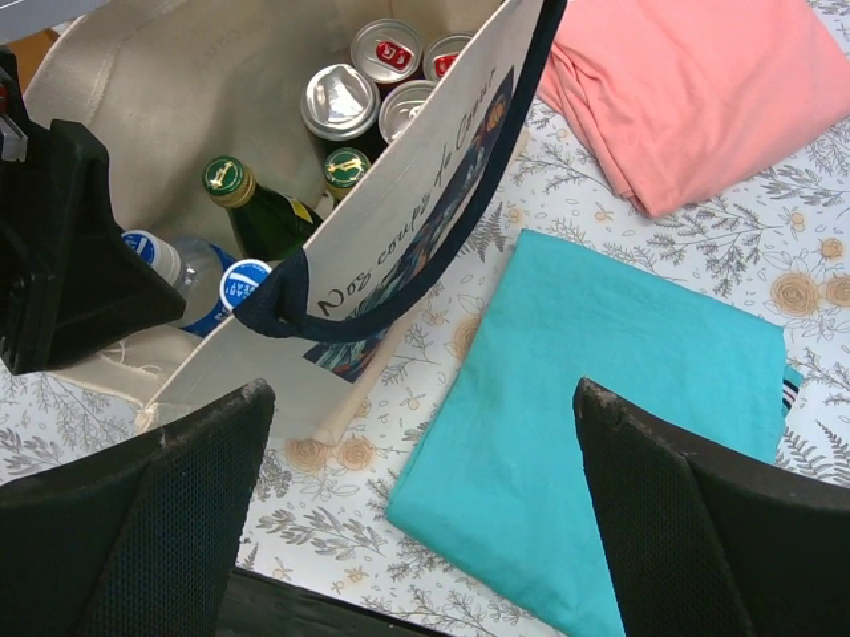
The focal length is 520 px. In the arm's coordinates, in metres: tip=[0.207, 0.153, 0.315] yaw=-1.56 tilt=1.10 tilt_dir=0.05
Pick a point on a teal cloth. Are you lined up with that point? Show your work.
Teal cloth: pixel (492, 490)
Where the gripper would land, going straight down: (451, 427)
Offset right in the picture ≈ 0.031 m
Offset up in the picture ≈ -0.048 m
Picture right, in the arm's axes = (cos(yaw), sin(yaw)) = (cos(-1.56), sin(-1.56)) = (0.011, -1.000)
Picture up, in the arm's axes = (-sin(yaw), cos(yaw)) = (1.000, 0.011)
Move = offset right × picture right + offset up × picture up = 0.031 × (0.011, -1.000) + (-0.048) × (1.000, 0.011) = (-0.048, -0.032) m
Goal = tip + move = (0.207, 0.153) + (-0.048, -0.032) = (0.159, 0.121) m
Distance to move = √((-0.048)² + (-0.032)²) = 0.058 m
Lined up (within 0.02 m)? 0.058 ≥ 0.02, so no
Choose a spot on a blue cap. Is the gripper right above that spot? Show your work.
Blue cap: pixel (243, 278)
Where the gripper would land, going straight down: (451, 427)
Offset right in the picture ≈ -0.097 m
Offset up in the picture ≈ 0.067 m
Picture right, in the arm's axes = (cos(yaw), sin(yaw)) = (cos(-1.56), sin(-1.56)) = (0.011, -1.000)
Picture up, in the arm's axes = (-sin(yaw), cos(yaw)) = (1.000, 0.011)
Move = offset right × picture right + offset up × picture up = -0.097 × (0.011, -1.000) + 0.067 × (1.000, 0.011) = (0.066, 0.098) m
Goal = tip + move = (0.207, 0.153) + (0.066, 0.098) = (0.273, 0.251) m
Distance to move = √(0.066² + 0.098²) = 0.118 m
Lined up (within 0.02 m)? 0.118 ≥ 0.02, so no
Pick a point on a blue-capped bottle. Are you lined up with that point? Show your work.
Blue-capped bottle: pixel (190, 264)
Where the gripper would land, going straight down: (451, 427)
Offset right in the picture ≈ -0.146 m
Offset up in the picture ≈ 0.088 m
Picture right, in the arm's axes = (cos(yaw), sin(yaw)) = (cos(-1.56), sin(-1.56)) = (0.011, -1.000)
Picture up, in the arm's axes = (-sin(yaw), cos(yaw)) = (1.000, 0.011)
Move = offset right × picture right + offset up × picture up = -0.146 × (0.011, -1.000) + 0.088 × (1.000, 0.011) = (0.086, 0.147) m
Goal = tip + move = (0.207, 0.153) + (0.086, 0.147) = (0.293, 0.300) m
Distance to move = √(0.086² + 0.147²) = 0.170 m
Lined up (within 0.02 m)? 0.170 ≥ 0.02, so no
